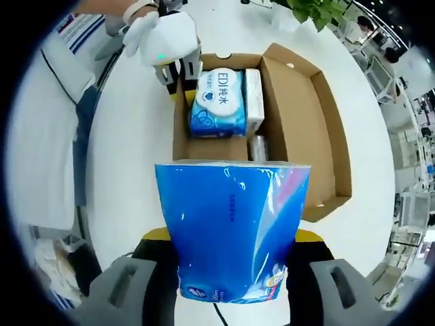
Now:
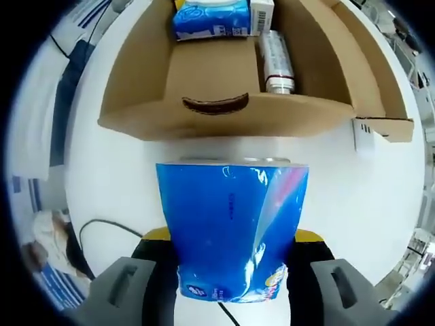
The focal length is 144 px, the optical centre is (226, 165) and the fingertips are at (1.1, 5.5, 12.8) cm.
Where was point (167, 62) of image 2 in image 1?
[185, 151]
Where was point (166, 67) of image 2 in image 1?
[184, 154]
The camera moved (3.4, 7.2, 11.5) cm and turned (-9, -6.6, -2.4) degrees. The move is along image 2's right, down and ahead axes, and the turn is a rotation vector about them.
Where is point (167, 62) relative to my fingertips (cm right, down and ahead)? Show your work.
Match in image 1: (185, 151)
Lens distortion: too large to triangulate
Depth ≈ 13.5 cm
Right of the camera ≈ -7.5 cm
Down from the camera ≈ -13.2 cm
Offset = (right, down, depth) - fingertips = (-7.5, -13.2, 13.5) - (1.1, 5.5, 12.8) = (-8.6, -18.7, 0.7) cm
Between the fingers? no
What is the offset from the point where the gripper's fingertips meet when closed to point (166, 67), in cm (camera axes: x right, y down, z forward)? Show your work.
Match in image 1: (184, 154)
Lens distortion: too large to triangulate
Depth ≈ 13.7 cm
Right of the camera ≈ -7.5 cm
Down from the camera ≈ -12.3 cm
Offset = (right, down, depth) - fingertips = (-7.5, -12.3, 13.7) - (1.1, 5.5, 12.8) = (-8.6, -17.8, 0.9) cm
Between the fingers? no
